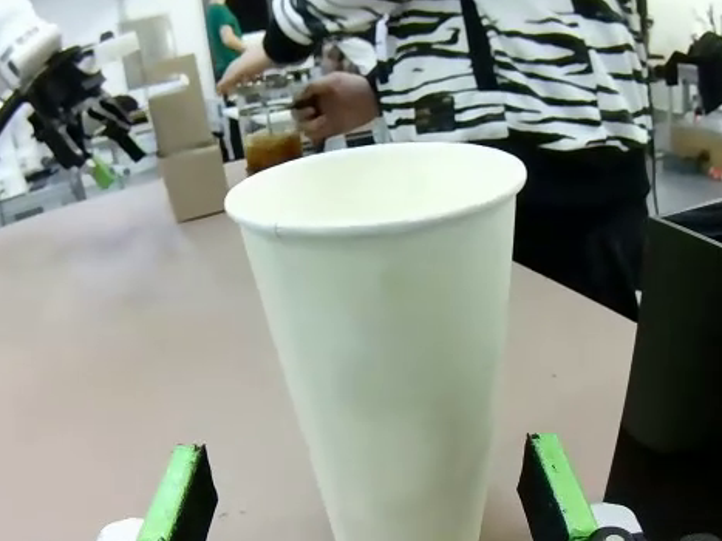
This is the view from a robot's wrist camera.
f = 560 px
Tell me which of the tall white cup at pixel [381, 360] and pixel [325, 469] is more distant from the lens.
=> pixel [325, 469]
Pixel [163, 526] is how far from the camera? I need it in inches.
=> approx. 4.0 inches
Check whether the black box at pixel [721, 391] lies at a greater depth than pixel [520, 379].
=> no
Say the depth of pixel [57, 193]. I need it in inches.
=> approx. 80.6 inches
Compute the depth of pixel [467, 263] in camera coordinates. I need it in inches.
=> approx. 5.4 inches
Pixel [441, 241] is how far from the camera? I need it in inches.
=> approx. 5.2 inches
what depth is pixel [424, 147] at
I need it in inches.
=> approx. 7.7 inches
